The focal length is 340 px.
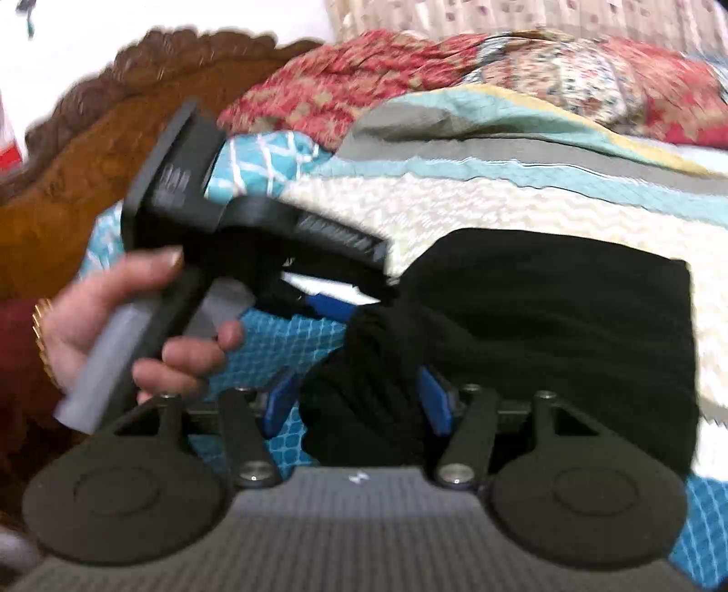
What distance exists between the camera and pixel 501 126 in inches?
22.01

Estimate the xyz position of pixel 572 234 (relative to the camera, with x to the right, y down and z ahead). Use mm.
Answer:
(229, -65, 315)

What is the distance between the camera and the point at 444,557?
0.119ft

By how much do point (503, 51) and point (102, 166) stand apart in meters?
1.323

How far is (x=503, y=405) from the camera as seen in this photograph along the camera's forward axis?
8.6cm

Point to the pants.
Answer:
(546, 310)

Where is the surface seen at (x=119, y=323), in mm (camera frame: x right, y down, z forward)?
(-114, 14, 130)

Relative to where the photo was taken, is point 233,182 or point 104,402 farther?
point 233,182

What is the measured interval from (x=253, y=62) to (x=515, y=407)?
1650 millimetres

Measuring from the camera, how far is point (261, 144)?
868 mm

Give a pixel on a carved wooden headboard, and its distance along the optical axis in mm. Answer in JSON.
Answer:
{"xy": [91, 136], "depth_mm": 804}

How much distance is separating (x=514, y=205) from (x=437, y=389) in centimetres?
36.9

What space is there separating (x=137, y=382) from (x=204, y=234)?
0.075m

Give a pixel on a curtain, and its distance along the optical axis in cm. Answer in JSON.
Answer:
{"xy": [500, 17], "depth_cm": 92.8}

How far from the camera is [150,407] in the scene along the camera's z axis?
0.246 feet

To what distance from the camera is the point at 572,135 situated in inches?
18.66

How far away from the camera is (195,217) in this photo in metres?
0.131

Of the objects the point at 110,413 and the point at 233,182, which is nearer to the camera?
the point at 110,413

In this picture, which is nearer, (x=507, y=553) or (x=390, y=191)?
(x=507, y=553)

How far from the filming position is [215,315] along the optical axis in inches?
6.26
